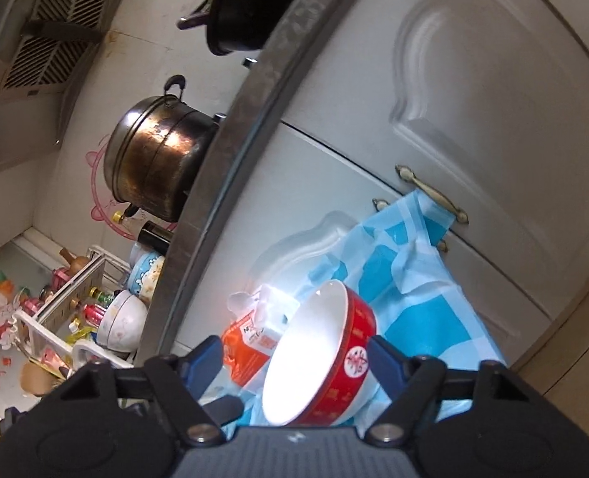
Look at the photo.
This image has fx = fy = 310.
Question: Work out which of the spot at pixel (532, 301) and the spot at pixel (403, 332) is closer to the camera.
Answer: the spot at pixel (403, 332)

Question: What distance is the spot at pixel (216, 246) from the camera at? Round it. Write numbers in words.
Answer: fifteen inches

Question: How much distance separates the camera from the spot at pixel (125, 229)? Round it. Write numbers in words.
Answer: thirty-six inches

Question: Distance between the spot at pixel (207, 331) and the spot at pixel (216, 246) please
Round it. Write numbers in words.
Answer: six inches

